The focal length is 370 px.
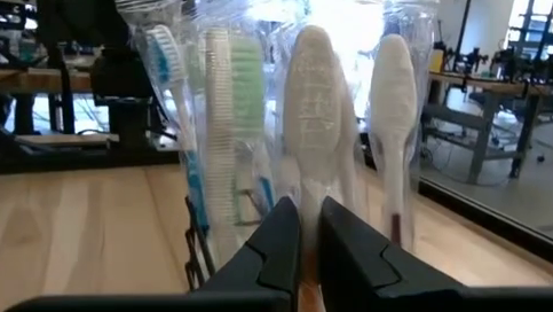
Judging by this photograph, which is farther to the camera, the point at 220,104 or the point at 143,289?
the point at 143,289

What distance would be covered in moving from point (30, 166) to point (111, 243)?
0.219 meters

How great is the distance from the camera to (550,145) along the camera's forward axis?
12.549 ft

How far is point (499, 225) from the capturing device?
0.424m

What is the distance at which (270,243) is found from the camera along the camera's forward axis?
0.075 metres

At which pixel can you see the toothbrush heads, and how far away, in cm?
(313,99), 10.6 cm

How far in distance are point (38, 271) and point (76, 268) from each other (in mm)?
27

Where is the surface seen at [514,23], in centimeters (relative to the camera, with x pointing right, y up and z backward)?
(252.1, 140.0, -389.0)

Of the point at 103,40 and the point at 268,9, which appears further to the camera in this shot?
the point at 103,40

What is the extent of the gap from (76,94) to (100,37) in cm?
118.6

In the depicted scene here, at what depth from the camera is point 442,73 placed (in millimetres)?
3207

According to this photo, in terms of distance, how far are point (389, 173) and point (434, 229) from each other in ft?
1.123

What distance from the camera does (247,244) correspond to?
0.075 m

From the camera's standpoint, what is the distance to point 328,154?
107 millimetres

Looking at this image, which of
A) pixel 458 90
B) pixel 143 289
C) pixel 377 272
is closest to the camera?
pixel 377 272

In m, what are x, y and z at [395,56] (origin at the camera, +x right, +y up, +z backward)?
(0.038, 0.031, -0.117)

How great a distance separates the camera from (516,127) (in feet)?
10.551

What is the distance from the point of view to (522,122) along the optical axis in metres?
3.166
